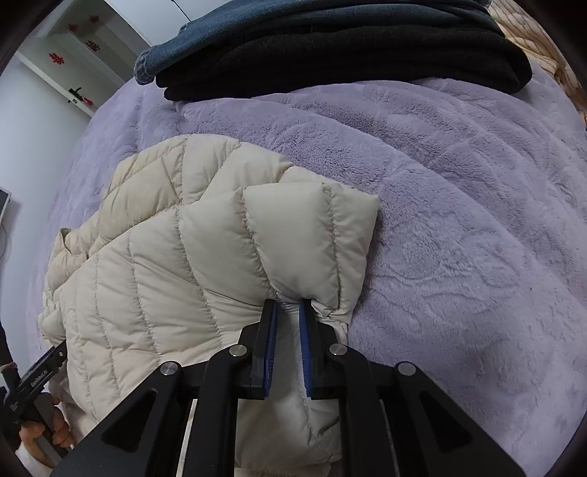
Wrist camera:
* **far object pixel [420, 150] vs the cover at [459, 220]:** pixel [420, 150]
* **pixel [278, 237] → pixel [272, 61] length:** 165 millimeters
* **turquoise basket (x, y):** no turquoise basket in this image
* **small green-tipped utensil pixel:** no small green-tipped utensil visible
